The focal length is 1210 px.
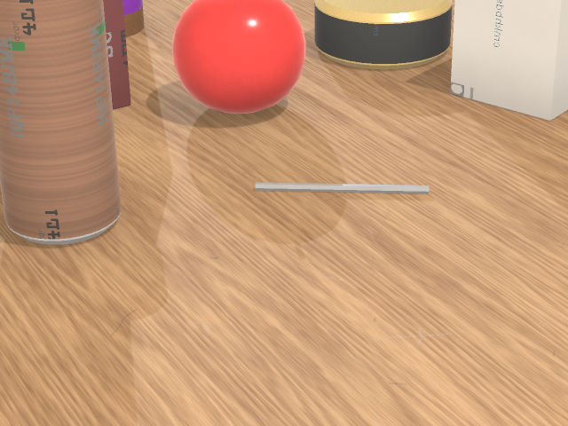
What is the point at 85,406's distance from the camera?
1.428ft

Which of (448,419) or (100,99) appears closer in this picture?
(448,419)

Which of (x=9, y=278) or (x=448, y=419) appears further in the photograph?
(x=9, y=278)

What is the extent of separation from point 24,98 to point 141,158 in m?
0.124

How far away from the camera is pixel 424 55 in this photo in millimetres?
729

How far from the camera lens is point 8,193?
0.536m

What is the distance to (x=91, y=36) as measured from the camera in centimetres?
50.7

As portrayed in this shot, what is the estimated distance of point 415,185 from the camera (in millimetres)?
581

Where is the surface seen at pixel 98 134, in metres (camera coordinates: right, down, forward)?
(-0.080, -0.034, 0.526)

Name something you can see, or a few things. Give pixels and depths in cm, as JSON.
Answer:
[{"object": "can", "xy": [382, 32], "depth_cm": 71.6}]

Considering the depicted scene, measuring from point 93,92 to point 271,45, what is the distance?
144mm

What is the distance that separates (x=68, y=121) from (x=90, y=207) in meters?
0.043

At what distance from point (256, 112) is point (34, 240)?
179 millimetres

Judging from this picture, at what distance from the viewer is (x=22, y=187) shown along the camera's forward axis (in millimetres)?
528

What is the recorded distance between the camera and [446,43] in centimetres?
74.4

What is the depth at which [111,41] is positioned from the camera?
2.177 ft

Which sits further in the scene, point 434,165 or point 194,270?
point 434,165

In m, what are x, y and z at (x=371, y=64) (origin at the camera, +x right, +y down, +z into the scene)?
(0.052, -0.089, 0.726)
